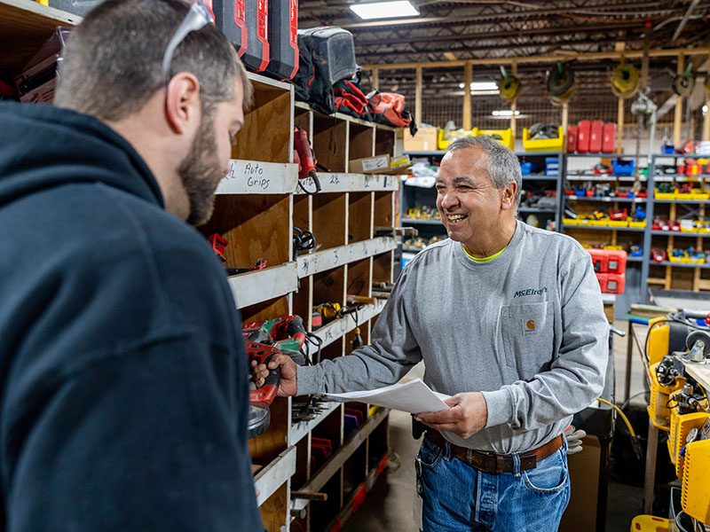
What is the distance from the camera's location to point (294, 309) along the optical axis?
251cm

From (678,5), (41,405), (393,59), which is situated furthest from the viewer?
(393,59)

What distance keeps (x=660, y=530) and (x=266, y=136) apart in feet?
8.54

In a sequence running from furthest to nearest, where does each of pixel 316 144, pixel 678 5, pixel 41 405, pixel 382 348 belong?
1. pixel 678 5
2. pixel 316 144
3. pixel 382 348
4. pixel 41 405

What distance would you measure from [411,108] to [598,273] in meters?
10.4

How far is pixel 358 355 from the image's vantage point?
6.48ft

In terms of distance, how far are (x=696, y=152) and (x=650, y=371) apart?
6.21 meters

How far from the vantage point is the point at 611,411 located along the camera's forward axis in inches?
110

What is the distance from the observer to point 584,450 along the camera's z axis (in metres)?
2.75

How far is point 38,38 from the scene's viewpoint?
1243 millimetres

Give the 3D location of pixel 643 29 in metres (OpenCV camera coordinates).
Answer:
(4.28, -3.50, 8.37)

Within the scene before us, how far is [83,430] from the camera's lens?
1.63 feet

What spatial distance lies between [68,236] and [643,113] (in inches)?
326

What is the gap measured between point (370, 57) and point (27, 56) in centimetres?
996

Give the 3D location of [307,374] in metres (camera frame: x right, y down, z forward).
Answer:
(-0.15, 0.35, 1.82)

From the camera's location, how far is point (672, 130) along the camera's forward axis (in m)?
15.5

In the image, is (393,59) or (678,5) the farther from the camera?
(393,59)

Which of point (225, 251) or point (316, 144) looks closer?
point (225, 251)

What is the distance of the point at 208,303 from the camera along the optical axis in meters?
0.58

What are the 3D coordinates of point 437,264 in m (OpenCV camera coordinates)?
(0.28, 0.00, 1.94)

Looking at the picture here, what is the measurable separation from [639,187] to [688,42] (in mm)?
2777

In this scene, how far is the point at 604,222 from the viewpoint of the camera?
8.17 m

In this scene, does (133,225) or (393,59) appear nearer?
(133,225)
